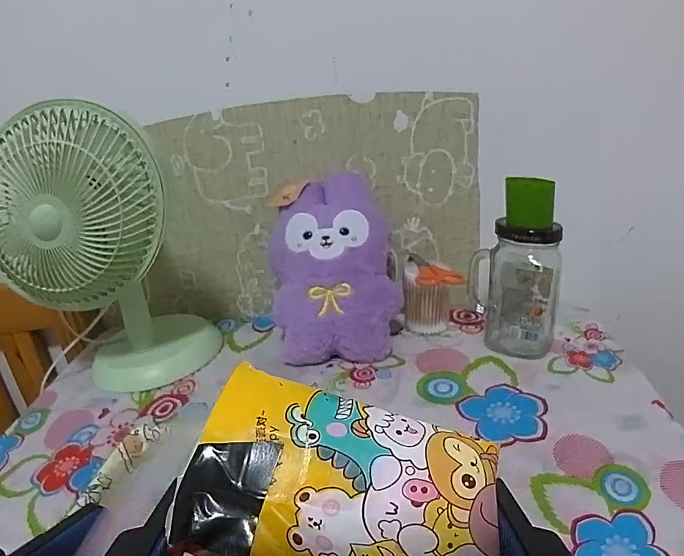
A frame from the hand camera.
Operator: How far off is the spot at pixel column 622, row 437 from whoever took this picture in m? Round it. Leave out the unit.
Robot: 0.31
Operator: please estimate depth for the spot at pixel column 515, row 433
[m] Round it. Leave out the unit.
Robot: 0.34
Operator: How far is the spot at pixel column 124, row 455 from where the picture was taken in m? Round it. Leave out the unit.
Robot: 0.21
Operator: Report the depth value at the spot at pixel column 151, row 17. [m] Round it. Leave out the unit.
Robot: 0.49
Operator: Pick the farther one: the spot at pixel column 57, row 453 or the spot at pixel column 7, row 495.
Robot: spot at pixel column 57, row 453
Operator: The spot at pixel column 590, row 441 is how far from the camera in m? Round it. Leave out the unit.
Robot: 0.31
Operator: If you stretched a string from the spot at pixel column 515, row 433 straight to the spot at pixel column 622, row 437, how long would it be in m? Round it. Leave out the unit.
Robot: 0.10
